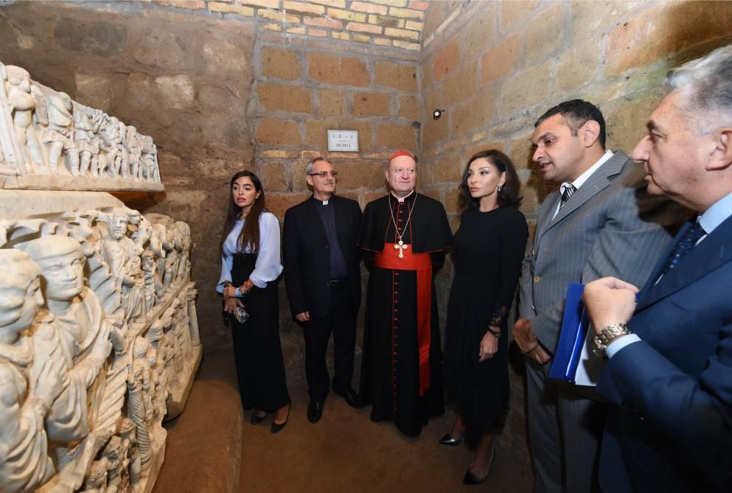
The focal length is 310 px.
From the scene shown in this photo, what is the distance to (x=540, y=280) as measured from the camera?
5.38 feet

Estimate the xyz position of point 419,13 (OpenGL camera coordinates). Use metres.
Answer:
(0.54, 2.38, -3.21)

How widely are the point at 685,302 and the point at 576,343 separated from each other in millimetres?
409

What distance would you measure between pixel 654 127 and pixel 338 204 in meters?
2.33

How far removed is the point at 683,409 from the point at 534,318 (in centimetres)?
86

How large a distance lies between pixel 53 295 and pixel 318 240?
188cm

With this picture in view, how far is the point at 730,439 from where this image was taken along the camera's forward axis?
66cm

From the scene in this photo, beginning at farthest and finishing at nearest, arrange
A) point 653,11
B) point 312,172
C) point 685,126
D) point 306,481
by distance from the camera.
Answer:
1. point 312,172
2. point 306,481
3. point 653,11
4. point 685,126

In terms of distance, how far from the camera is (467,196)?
93.9 inches

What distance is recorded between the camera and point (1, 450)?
747mm

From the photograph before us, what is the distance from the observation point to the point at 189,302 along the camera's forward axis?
276 cm

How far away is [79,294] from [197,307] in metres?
2.03

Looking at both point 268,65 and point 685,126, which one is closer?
point 685,126

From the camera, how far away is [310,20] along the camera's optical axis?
3.00 meters

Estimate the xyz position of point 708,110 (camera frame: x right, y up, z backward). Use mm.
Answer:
(889, 354, -816)

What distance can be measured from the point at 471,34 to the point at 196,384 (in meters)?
3.71

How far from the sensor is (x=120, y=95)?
2621 mm

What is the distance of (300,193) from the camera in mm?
3195

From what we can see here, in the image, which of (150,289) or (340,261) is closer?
(150,289)

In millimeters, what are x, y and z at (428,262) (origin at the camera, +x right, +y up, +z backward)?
(533, -138, -2676)

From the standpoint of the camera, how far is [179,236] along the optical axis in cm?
239

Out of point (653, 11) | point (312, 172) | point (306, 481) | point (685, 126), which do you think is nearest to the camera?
point (685, 126)
